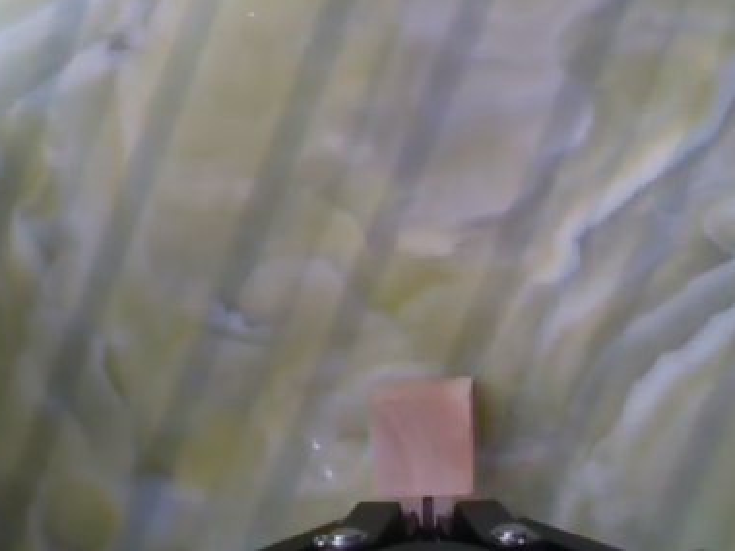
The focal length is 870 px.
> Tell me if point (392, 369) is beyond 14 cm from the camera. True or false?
true
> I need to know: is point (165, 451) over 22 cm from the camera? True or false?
true
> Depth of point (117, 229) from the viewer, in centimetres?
29.5 cm
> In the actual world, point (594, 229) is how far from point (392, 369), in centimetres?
7.9 cm
